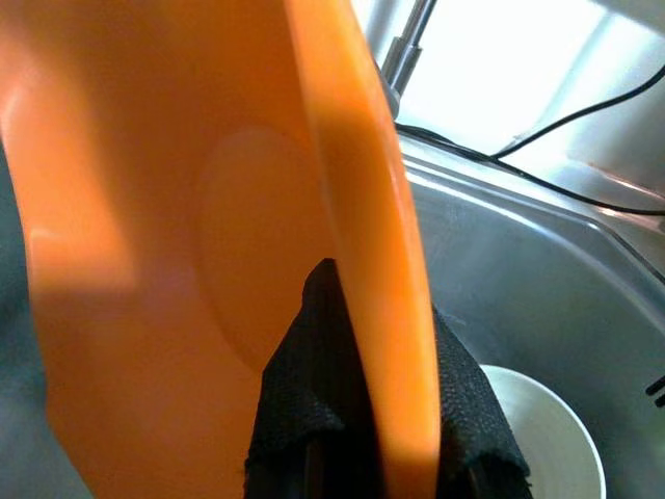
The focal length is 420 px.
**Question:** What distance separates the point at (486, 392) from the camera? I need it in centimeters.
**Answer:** 6.5 cm.

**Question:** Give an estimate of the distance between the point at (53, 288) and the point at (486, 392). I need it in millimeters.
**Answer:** 189 mm.

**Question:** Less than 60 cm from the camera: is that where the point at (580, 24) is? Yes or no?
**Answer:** Yes.

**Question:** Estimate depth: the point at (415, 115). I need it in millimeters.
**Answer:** 446 mm.

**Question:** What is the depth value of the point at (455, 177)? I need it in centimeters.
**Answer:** 39.8 cm.

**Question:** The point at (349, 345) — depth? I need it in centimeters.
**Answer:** 6.5 cm.

